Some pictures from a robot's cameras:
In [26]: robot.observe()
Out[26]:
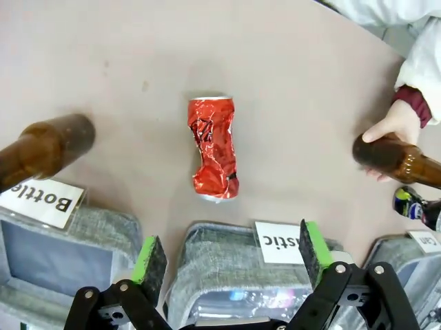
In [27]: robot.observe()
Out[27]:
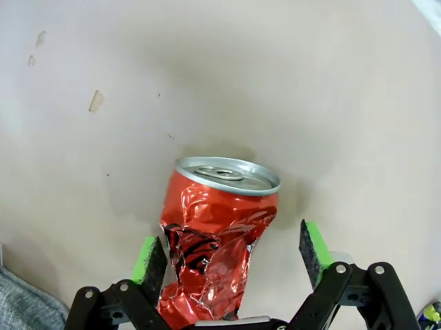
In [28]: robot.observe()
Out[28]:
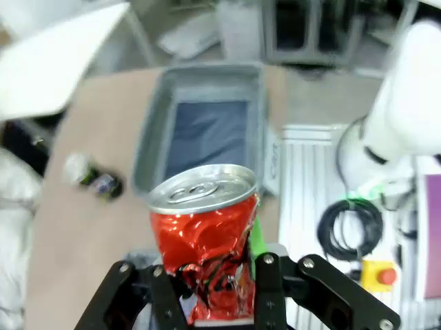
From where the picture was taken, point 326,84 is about 60.0 inches away.
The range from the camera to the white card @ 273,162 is 17.2 inches.
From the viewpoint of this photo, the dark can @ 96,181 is 16.8 inches away.
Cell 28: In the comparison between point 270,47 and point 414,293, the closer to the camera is point 414,293.
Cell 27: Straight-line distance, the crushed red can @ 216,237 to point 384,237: 6.5 inches.
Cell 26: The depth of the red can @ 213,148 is 10.8 inches.
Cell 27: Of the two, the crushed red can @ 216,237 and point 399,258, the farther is point 399,258.
